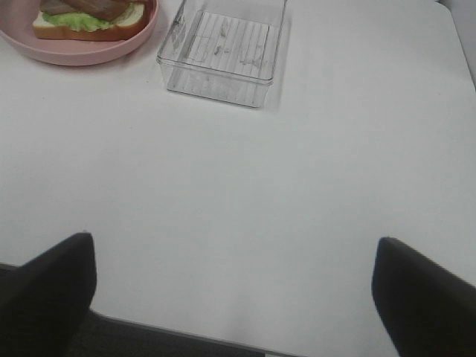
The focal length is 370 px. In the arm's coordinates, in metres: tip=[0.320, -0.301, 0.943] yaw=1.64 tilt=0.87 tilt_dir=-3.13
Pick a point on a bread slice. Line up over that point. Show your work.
Bread slice: pixel (129, 26)
Going straight down, the gripper lands at: (216, 328)
Offset right in the picture ≈ -0.115 m
Offset up in the picture ≈ 0.351 m
Picture right, in the arm's axes = (cos(yaw), sin(yaw)) = (cos(1.64), sin(1.64)) = (-0.069, 0.998)
Picture up, in the arm's axes = (-sin(yaw), cos(yaw)) = (-0.998, -0.069)
Move = offset right · picture right + offset up · picture up = -0.115 · (-0.069, 0.998) + 0.351 · (-0.998, -0.069) = (-0.342, -0.139) m
Target = tip + move = (0.320, -0.301) + (-0.342, -0.139) = (-0.022, -0.440) m
Length of the move = √((-0.342)² + (-0.139)²) = 0.369 m
Lined up before the move (within 0.02 m)? 0.369 ≥ 0.02, so no
